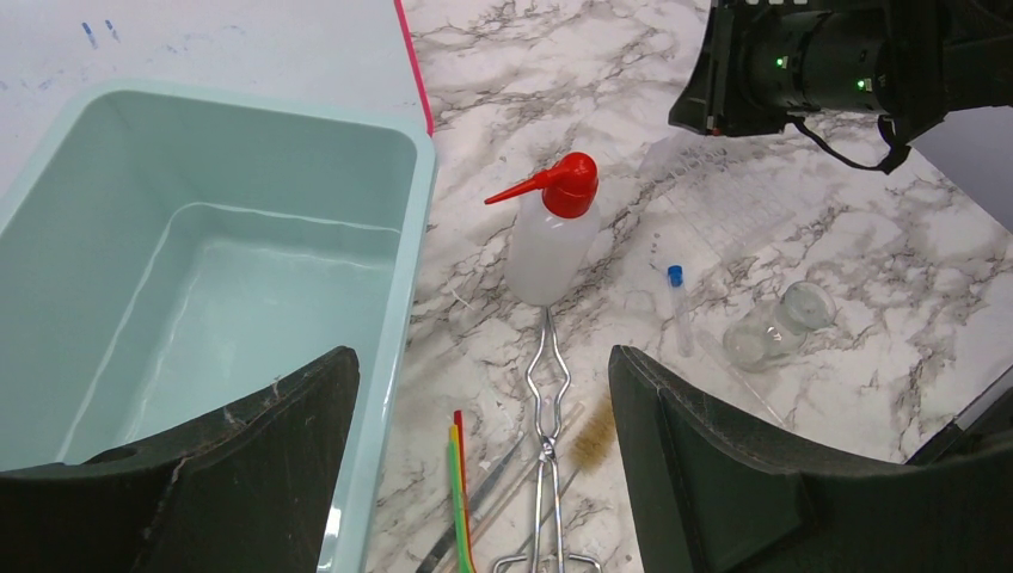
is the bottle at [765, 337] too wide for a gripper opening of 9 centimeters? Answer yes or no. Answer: No
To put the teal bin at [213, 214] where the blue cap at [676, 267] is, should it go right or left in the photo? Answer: Right
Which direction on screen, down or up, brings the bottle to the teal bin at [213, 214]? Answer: Up
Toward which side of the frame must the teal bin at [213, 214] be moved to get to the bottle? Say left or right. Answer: Right
